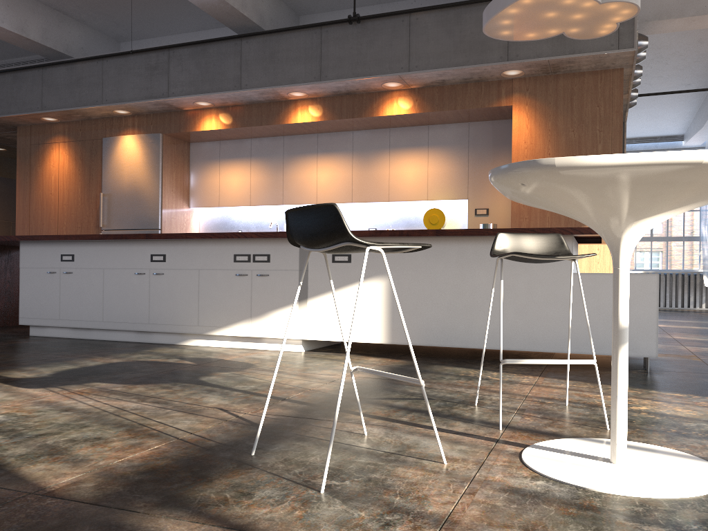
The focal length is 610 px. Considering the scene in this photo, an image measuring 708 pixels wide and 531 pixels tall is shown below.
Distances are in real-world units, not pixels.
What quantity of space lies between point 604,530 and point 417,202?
6.29 meters

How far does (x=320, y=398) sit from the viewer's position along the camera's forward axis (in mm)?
3049

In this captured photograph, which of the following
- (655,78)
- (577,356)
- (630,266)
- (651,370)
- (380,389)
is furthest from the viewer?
(630,266)

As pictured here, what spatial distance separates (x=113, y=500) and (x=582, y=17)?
4680 mm

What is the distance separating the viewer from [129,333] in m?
5.54

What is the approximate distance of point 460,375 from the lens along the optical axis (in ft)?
12.7

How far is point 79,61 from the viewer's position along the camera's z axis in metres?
7.65

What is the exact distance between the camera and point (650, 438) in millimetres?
2367

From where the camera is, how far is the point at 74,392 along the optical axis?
123 inches

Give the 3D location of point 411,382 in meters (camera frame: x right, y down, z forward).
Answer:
(0.10, 0.34, 2.03)

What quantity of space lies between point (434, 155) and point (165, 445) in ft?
18.6

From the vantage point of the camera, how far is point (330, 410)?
110 inches

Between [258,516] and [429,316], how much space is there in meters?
3.08

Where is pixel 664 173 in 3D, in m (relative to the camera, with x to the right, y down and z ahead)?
(0.76, -0.28, 1.64)

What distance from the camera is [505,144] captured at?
6976mm

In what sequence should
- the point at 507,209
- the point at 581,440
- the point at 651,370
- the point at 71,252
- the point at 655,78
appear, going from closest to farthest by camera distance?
1. the point at 581,440
2. the point at 651,370
3. the point at 71,252
4. the point at 507,209
5. the point at 655,78

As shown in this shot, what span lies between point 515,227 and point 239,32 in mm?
3940

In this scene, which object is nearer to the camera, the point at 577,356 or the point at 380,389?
the point at 380,389

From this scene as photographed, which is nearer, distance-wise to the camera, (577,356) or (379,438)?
(379,438)

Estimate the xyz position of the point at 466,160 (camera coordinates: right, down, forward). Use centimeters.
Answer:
(100, -138, 713)

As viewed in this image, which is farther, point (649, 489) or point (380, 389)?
point (380, 389)

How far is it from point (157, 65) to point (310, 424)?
627cm

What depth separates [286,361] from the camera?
439cm
